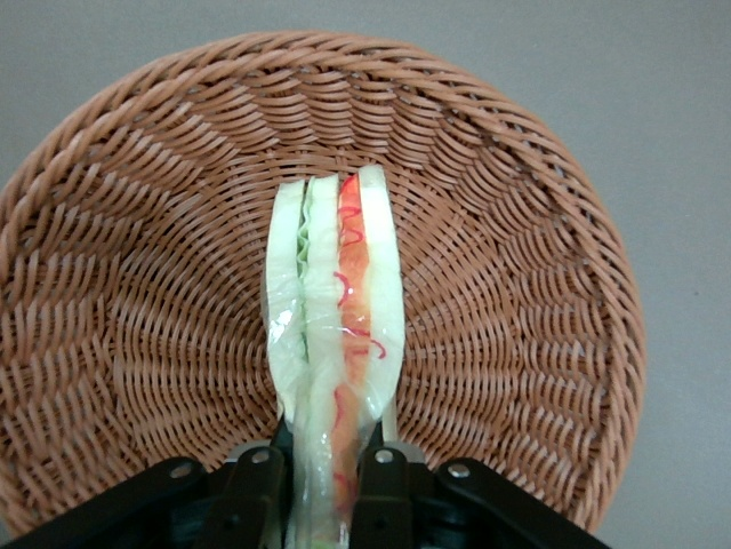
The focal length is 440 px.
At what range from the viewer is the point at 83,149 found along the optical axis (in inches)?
6.87

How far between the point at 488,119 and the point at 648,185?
0.423ft

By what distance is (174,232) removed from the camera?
223mm

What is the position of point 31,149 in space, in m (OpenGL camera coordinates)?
(-0.173, 0.067, -0.226)

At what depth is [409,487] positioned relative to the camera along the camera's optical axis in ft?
0.353

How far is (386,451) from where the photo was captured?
11.9cm

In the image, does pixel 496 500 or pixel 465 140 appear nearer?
pixel 496 500

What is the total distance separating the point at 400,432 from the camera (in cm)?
24.1

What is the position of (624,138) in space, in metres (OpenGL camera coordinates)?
(0.140, 0.077, -0.241)

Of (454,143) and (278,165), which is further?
(278,165)

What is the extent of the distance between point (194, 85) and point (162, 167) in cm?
4.8

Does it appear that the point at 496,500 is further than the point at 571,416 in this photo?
No

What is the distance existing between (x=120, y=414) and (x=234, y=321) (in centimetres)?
8.0

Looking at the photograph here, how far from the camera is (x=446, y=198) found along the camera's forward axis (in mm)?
228

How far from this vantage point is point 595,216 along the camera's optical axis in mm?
185

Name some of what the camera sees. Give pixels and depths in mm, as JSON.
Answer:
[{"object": "sandwich", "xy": [336, 309], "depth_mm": 148}]

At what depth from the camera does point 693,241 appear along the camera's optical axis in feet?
0.824

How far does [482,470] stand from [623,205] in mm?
199
